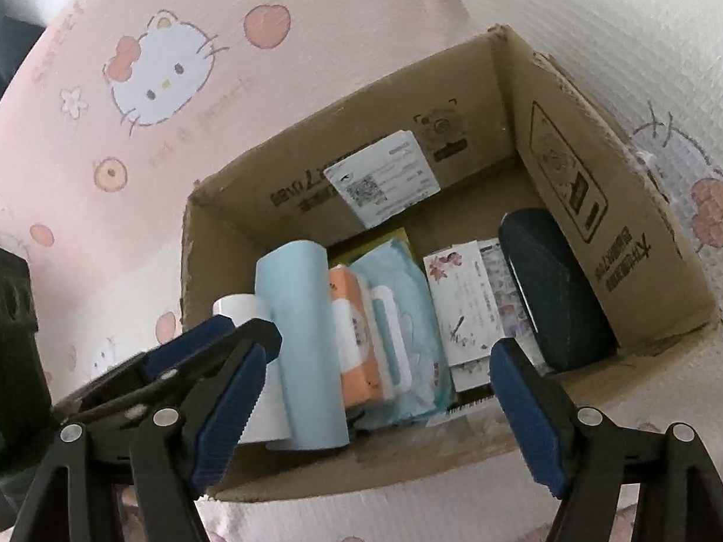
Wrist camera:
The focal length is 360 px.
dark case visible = yes
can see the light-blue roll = yes
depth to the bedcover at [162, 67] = 404 millimeters
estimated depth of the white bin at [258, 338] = white bin not found
